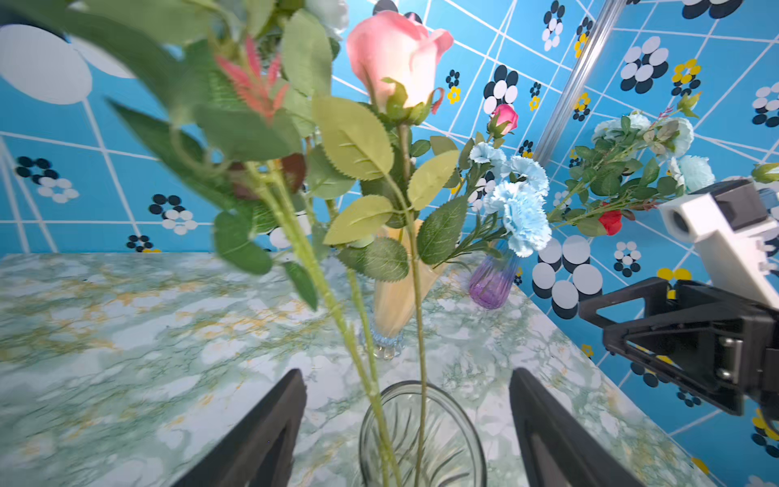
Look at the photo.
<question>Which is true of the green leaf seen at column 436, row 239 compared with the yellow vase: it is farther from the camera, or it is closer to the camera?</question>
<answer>Closer</answer>
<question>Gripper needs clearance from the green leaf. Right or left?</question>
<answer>Left</answer>
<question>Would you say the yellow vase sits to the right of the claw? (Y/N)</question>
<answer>N</answer>
